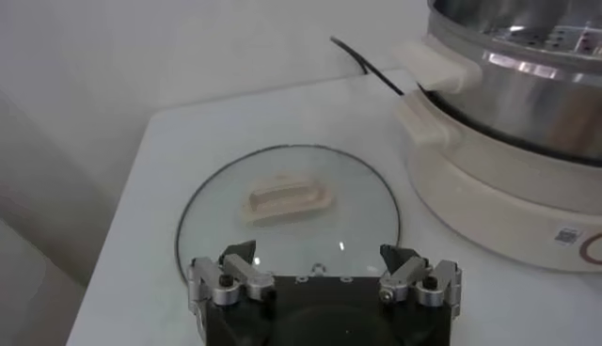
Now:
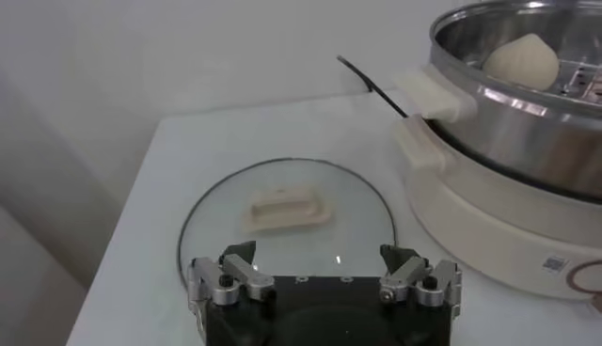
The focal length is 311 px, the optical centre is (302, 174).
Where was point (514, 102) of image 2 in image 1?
[522, 65]
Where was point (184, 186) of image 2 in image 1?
[180, 179]
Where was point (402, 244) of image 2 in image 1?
[405, 229]
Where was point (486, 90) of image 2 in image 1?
[492, 56]
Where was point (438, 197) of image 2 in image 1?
[443, 175]
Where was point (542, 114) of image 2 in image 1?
[552, 76]
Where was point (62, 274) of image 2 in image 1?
[62, 276]
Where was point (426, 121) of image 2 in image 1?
[427, 95]
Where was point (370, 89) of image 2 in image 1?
[365, 71]
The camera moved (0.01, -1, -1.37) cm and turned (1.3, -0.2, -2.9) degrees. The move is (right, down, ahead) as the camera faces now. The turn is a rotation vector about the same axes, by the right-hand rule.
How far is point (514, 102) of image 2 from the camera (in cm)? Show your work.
Match in image 1: (522, 65)
Lens distortion: small
With the camera's turn undone = (522, 65) rotated by (-1.3, 0.2, 2.9) degrees = (527, 84)
Disparity in y = 84 − 102 = -18 px
Pixels from centre = 84 − 174 = -90 px
Depth = (focal length × move down − pixels from centre × move ahead) / disparity = (311 × (-1) − (-90) × (-1.37)) / (-18) = (-311 − 123.3) / (-18) = -434.3 / (-18) = 24.1 cm
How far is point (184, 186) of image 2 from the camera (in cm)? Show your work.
Match in image 1: (180, 179)
Lens distortion: small
With the camera's turn undone = (180, 179) rotated by (-1.3, 0.2, 2.9) degrees = (181, 180)
Disparity in y = 180 − 186 = -6 px, too small to triangulate
Depth ≈ 47.7 cm
